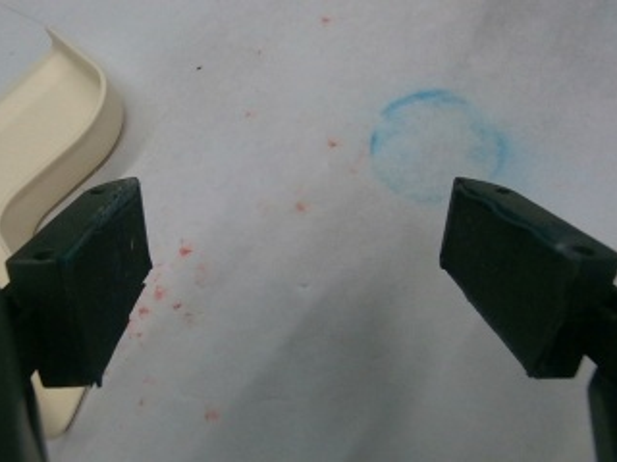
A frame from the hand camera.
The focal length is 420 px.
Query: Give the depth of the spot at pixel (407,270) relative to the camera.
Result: About 0.135 meters.
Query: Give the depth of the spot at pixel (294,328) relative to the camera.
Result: About 0.134 meters.
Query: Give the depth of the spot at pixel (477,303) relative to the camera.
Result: About 0.097 meters.
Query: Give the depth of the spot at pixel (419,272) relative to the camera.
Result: About 0.135 meters.
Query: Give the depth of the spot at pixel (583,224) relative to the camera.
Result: About 0.132 meters.
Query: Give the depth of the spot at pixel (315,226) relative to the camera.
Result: About 0.148 meters.
